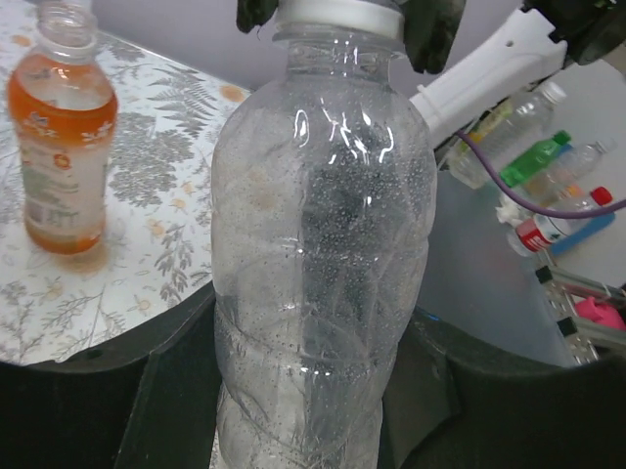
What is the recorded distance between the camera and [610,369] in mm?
35

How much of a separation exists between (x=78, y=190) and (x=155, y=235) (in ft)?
0.416

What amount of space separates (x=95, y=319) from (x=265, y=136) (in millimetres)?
328

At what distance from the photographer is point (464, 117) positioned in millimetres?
417

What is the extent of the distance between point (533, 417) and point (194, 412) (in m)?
0.078

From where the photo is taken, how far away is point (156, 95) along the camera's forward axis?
0.537 m

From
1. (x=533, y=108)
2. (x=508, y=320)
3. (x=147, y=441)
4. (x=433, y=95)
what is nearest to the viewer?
(x=147, y=441)

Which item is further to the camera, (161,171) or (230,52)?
(230,52)

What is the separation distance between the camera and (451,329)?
92 mm

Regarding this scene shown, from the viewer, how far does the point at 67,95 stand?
234mm

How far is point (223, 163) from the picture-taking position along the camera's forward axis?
8.6cm

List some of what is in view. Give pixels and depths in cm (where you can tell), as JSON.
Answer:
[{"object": "orange bottle", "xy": [59, 147], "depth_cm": 25.0}, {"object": "clear bottle", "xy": [313, 274]}]

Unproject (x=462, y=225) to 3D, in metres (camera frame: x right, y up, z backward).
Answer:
(0.293, 0.024, -0.715)

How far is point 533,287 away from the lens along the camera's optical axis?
27.81 inches

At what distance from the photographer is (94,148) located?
0.264 m

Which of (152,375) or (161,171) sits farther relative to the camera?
(161,171)

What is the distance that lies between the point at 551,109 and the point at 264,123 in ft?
2.557

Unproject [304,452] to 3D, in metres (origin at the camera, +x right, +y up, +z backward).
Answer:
(0.000, -0.051, -0.090)
